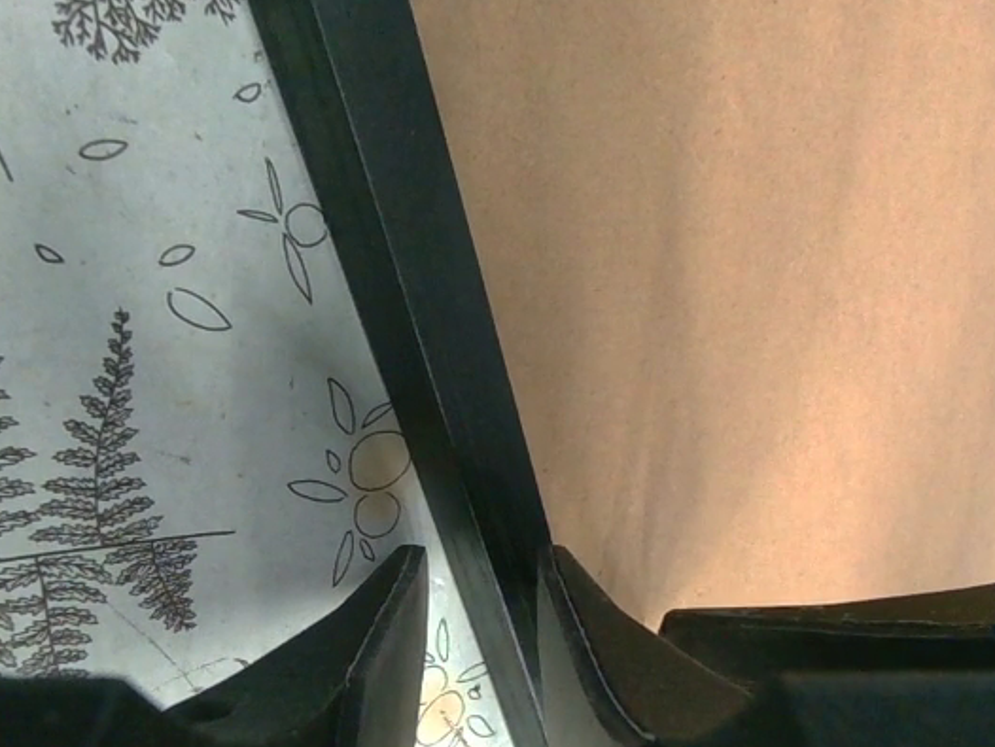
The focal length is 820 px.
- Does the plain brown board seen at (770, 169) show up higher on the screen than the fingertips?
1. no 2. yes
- 2
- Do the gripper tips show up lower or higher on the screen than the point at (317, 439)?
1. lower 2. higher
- 1
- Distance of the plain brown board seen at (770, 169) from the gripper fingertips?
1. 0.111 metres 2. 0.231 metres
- 1
